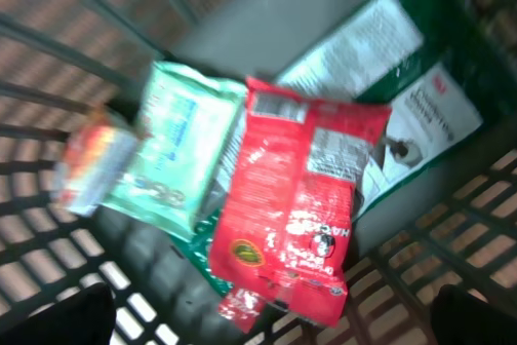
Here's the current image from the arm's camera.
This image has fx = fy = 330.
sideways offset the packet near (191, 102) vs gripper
6 cm left
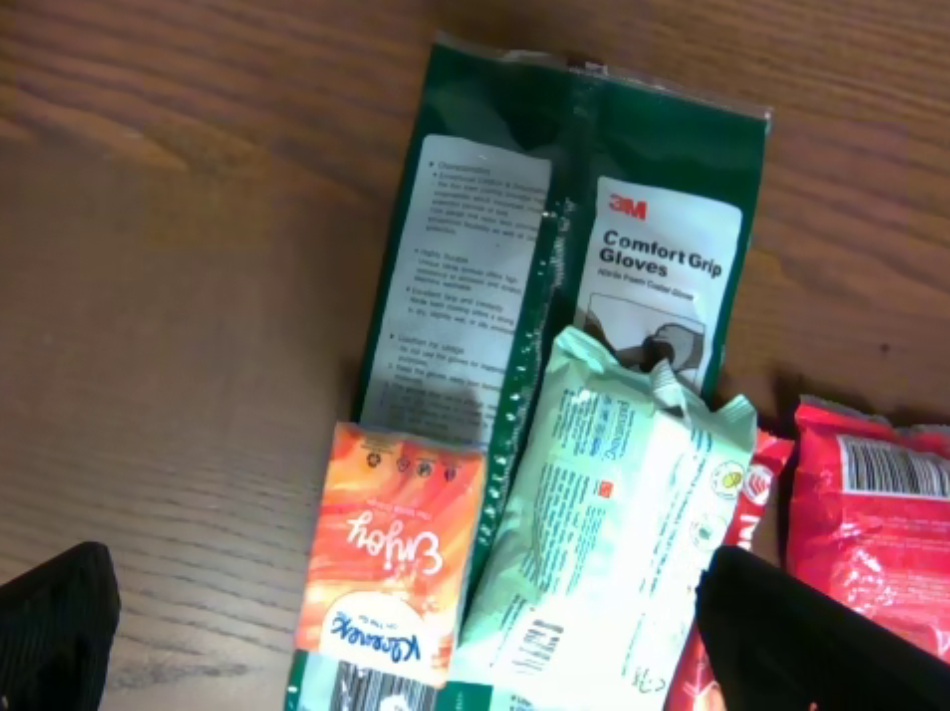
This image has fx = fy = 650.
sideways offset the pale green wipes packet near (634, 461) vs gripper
8 cm right
